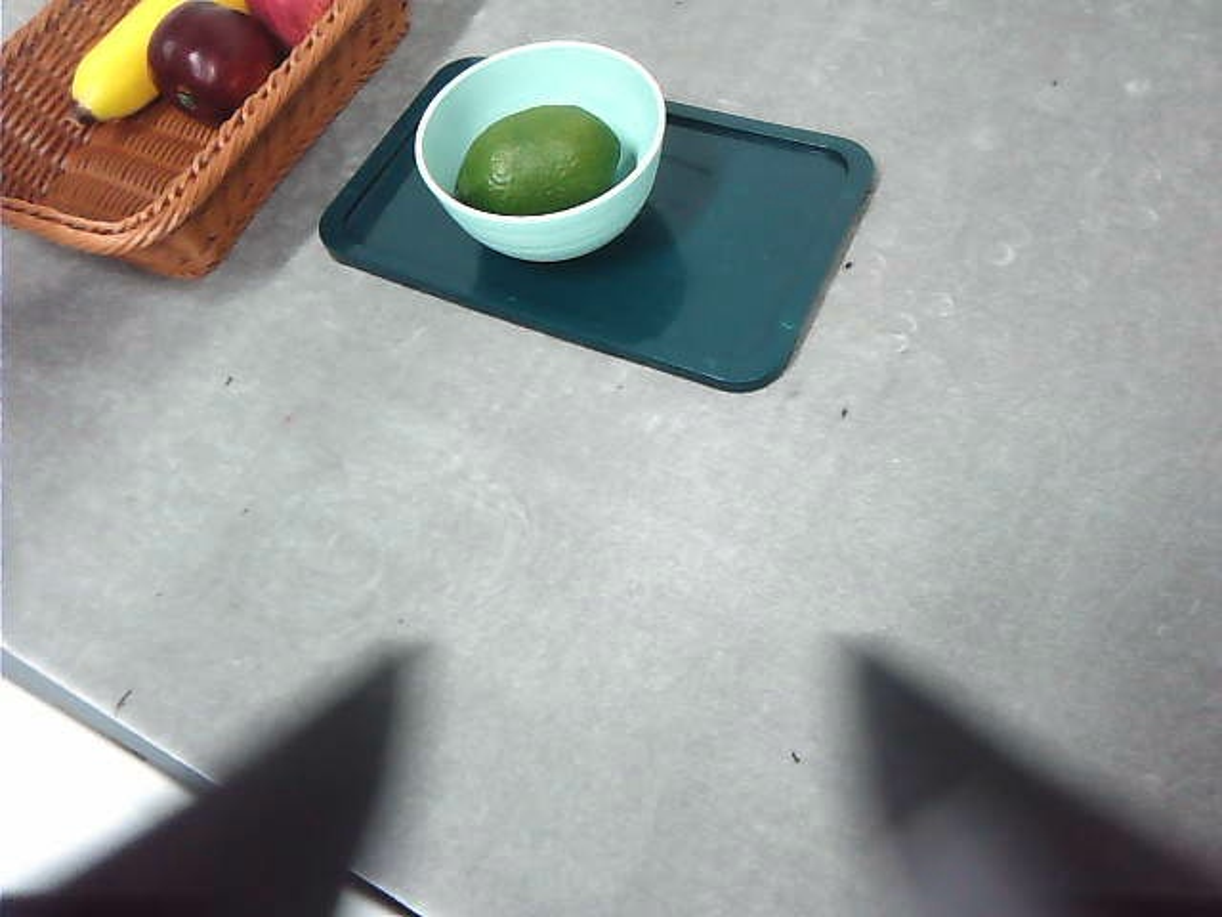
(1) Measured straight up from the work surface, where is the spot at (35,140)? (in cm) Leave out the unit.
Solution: 3
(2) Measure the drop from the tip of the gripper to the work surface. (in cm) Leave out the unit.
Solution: 22
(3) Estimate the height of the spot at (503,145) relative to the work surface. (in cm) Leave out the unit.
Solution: 6
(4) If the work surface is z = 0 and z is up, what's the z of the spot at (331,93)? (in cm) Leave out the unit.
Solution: 2
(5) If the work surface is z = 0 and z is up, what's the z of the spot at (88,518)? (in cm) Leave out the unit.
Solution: 0
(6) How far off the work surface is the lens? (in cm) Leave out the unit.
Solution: 34
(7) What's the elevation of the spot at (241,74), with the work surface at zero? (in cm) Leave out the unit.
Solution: 5
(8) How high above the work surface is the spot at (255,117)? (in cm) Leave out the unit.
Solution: 6
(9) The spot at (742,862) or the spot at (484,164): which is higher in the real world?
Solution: spot at (484,164)
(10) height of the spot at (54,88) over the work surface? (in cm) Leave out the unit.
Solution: 4
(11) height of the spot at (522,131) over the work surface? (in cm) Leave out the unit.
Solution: 6
